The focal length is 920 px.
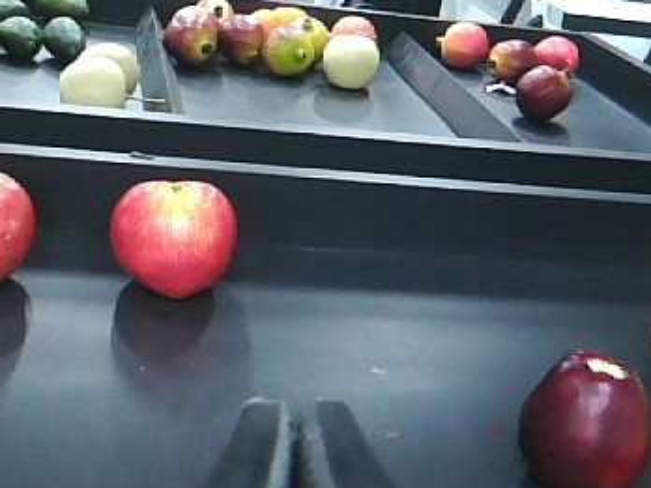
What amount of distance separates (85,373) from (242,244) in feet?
0.839

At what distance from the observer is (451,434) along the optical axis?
61.6cm

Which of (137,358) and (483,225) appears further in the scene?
(483,225)

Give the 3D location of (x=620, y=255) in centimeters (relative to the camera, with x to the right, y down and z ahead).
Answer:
(28.3, 1.1, 90.3)

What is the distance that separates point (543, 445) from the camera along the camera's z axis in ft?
1.819

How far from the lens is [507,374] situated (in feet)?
2.284

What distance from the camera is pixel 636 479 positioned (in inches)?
23.51

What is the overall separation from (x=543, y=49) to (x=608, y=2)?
2.626 ft

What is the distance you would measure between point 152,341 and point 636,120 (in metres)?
1.001

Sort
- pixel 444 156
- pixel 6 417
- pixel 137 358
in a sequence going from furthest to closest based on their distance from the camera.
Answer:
pixel 444 156 > pixel 137 358 > pixel 6 417

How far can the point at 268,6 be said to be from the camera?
157.3 cm

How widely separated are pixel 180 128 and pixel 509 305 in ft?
1.178

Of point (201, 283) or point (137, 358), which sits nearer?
point (137, 358)

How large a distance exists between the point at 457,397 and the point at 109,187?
0.351 m

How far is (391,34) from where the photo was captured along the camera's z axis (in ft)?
5.288

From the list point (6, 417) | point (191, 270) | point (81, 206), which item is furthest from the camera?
point (81, 206)

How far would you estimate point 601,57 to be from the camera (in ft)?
5.183

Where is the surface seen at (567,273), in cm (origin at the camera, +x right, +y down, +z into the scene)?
(22.8, 2.8, 88.3)

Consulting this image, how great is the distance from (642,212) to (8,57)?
871 mm

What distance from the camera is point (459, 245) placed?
2.885 ft

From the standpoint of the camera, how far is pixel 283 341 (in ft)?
2.289

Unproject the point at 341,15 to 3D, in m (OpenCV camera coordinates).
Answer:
(0.027, -0.393, 1.593)
